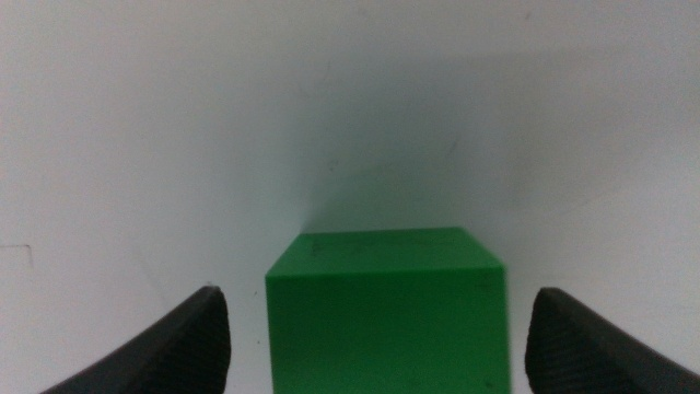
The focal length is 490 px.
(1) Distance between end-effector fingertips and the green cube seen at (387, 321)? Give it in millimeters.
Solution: 16 mm.
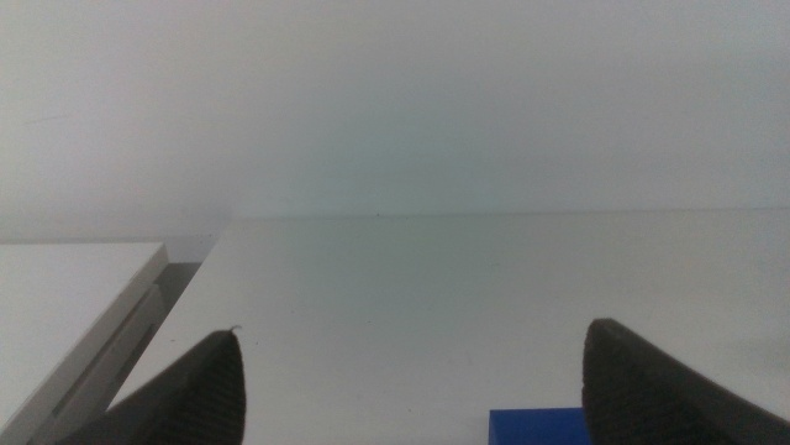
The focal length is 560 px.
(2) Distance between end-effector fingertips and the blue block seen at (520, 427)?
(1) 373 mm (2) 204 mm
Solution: 2
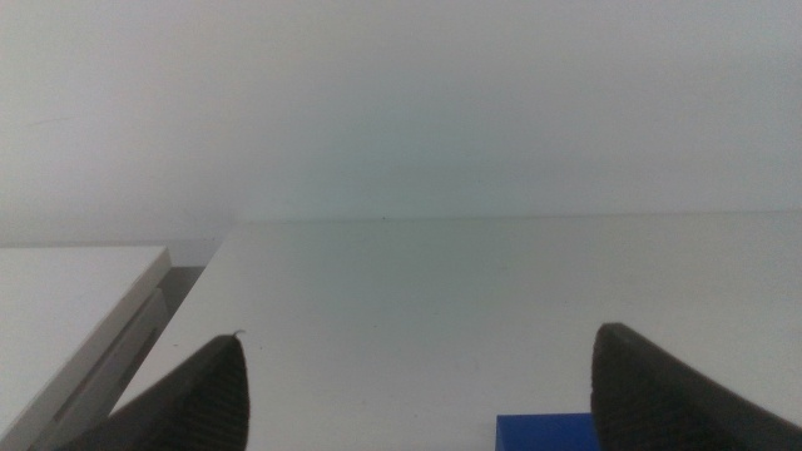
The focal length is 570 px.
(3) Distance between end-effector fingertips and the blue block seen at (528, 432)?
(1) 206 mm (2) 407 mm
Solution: 1
